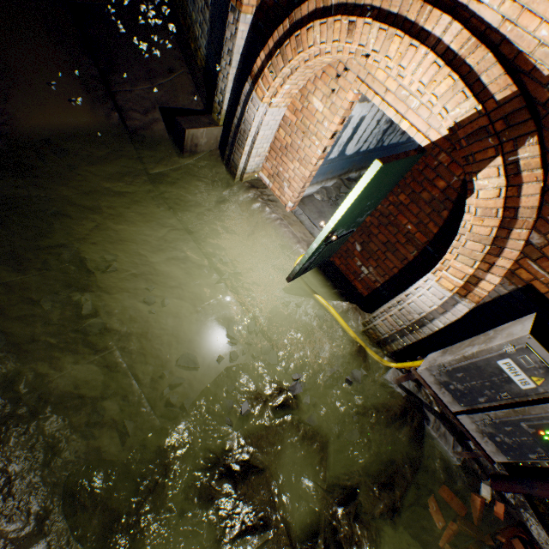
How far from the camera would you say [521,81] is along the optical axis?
82.9 inches

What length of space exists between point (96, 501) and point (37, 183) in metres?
4.00

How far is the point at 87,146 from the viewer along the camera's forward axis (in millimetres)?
4277

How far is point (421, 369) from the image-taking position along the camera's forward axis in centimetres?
336

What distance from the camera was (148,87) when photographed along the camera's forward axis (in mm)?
4797

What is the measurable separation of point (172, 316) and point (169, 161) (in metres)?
2.88

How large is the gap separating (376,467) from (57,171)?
19.1ft

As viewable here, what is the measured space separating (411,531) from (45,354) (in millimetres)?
4513

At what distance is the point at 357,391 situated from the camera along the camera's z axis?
12.2 ft

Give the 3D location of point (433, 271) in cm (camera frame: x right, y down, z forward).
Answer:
(178, -3, 308)

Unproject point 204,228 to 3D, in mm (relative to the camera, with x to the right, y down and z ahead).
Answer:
(-1136, -746, 4461)

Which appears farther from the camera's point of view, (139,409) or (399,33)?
(139,409)

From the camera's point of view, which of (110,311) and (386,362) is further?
(386,362)

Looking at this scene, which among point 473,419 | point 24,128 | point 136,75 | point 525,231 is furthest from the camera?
point 136,75

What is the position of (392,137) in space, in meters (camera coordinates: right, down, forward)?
(2.62, -3.04, 6.09)

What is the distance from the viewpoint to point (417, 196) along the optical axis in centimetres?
328

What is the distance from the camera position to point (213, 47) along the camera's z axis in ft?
14.7

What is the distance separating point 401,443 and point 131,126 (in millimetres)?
6217

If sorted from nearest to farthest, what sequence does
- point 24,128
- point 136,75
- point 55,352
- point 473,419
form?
1. point 55,352
2. point 473,419
3. point 24,128
4. point 136,75

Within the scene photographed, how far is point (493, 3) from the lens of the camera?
6.54 feet

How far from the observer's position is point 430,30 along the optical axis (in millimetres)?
2283

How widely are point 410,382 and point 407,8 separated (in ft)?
13.8
